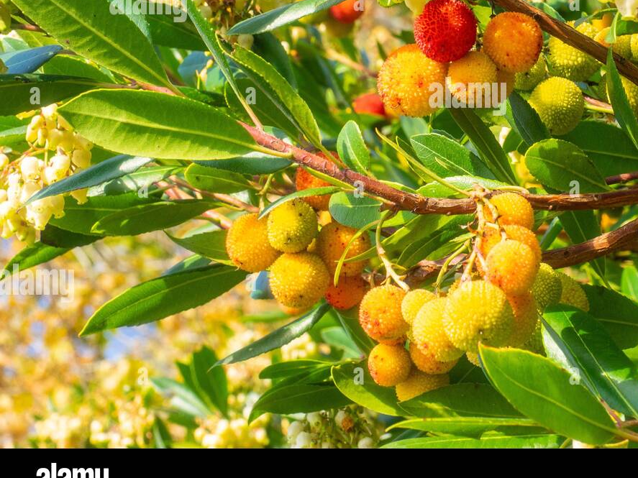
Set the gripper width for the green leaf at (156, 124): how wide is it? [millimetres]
19 millimetres

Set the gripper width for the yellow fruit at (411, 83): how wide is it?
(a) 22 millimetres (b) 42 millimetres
a

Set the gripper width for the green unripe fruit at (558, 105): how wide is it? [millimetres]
17 millimetres

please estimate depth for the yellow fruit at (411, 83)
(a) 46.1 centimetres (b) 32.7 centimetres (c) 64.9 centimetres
a

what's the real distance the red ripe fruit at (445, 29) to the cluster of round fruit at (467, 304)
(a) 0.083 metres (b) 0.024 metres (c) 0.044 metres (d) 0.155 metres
a

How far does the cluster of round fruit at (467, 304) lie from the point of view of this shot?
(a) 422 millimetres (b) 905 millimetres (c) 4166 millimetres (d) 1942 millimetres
a

